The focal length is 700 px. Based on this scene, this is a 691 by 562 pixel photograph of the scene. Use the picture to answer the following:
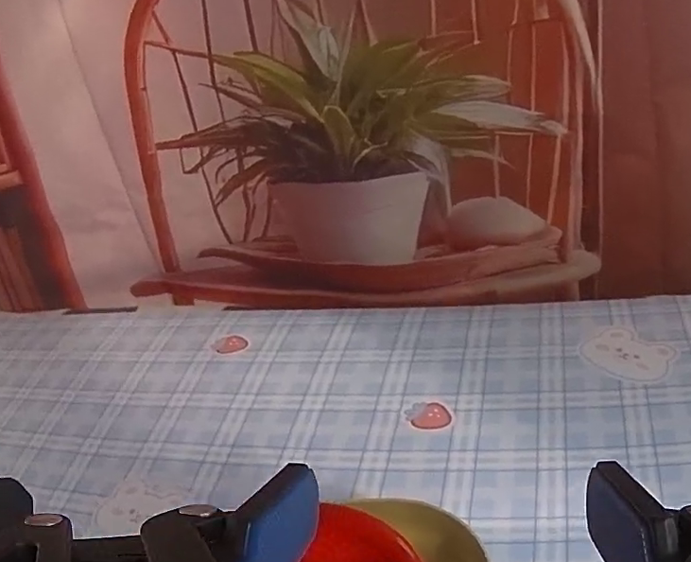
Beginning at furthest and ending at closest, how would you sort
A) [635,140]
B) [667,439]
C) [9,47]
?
[9,47] → [635,140] → [667,439]

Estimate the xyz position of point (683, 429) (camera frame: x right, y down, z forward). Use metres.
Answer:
(0.198, 0.087, 0.376)

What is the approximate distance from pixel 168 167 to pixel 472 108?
0.290 m

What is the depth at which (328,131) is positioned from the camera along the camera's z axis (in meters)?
0.602

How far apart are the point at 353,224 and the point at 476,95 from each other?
0.541 ft

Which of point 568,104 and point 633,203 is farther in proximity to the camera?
point 633,203

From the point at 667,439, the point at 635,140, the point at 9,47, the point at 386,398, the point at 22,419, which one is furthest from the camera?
the point at 9,47

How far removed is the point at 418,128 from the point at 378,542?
0.394 metres

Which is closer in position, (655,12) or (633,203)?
(655,12)

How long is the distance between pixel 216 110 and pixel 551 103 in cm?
29.0

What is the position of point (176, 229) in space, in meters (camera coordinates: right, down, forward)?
(-0.171, -0.052, 0.698)

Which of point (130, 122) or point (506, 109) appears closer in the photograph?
point (506, 109)

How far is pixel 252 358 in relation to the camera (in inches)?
20.95

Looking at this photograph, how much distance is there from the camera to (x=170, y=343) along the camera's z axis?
22.62 inches

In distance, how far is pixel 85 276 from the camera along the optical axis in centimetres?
74.4

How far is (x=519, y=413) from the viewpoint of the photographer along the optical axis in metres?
0.423

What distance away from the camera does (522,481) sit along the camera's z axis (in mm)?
375

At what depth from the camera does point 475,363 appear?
0.475 metres

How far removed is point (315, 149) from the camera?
0.614 metres

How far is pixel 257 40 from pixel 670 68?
0.342m

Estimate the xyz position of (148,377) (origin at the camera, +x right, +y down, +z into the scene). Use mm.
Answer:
(-155, 74, 534)

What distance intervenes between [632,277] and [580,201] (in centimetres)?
9.8

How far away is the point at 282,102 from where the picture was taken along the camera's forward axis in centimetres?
59.6
